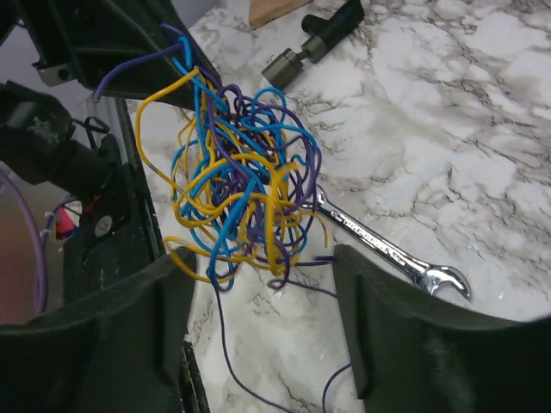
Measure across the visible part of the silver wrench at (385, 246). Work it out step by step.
True size ≈ 12.7 cm
Opposite edges: (316, 205), (470, 297)
Size in the image = √((470 - 316)² + (297 - 205)²) = 179 px
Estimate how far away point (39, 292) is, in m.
0.400
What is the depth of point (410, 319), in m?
0.068
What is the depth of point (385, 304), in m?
0.082
